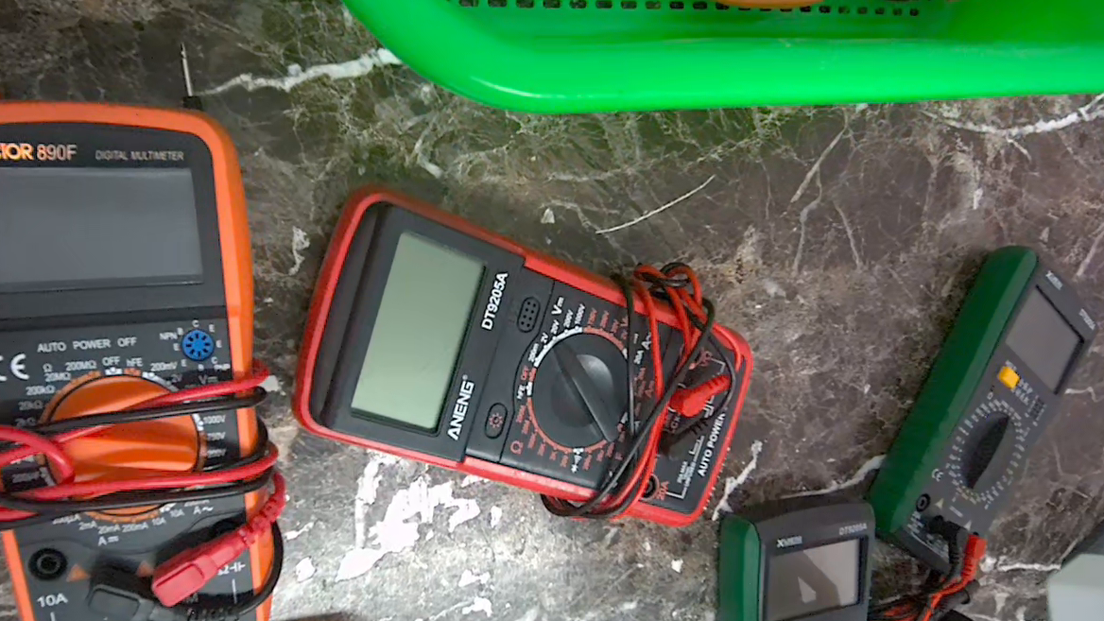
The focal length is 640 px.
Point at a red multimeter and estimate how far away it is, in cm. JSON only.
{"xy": [474, 364], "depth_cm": 23.7}
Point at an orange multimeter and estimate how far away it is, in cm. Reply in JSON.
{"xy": [84, 206], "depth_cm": 17.8}
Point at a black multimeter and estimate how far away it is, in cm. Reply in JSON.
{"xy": [796, 544], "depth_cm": 32.1}
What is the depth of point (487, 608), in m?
0.296
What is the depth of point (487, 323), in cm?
23.6
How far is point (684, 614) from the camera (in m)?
0.341
